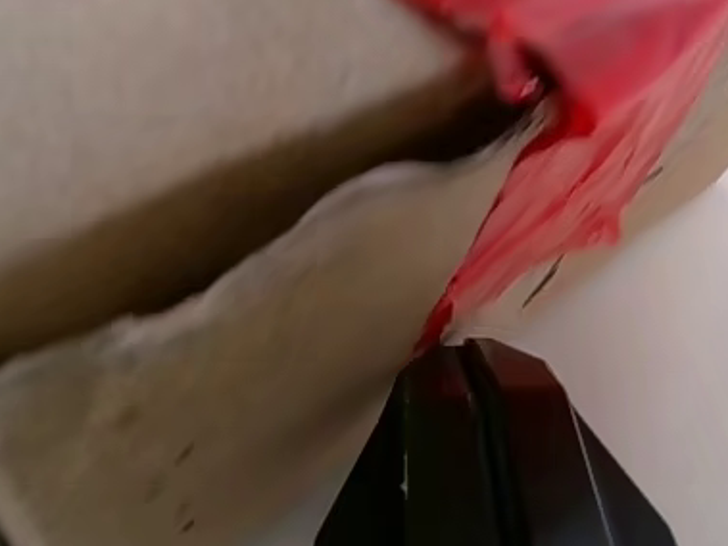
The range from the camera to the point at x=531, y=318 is 0.119 m.
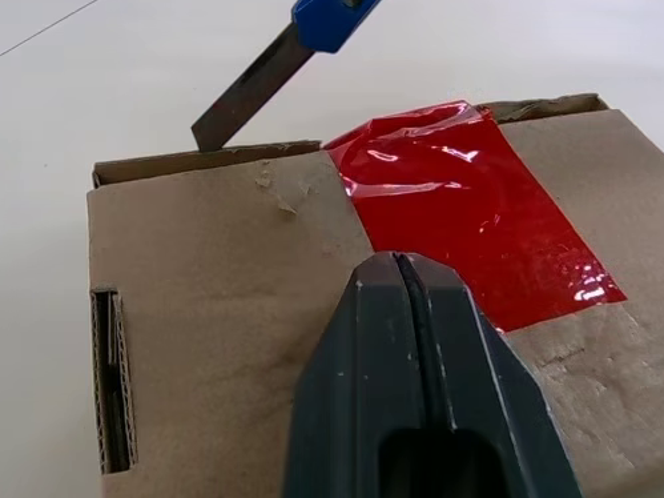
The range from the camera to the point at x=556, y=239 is 0.117 m.
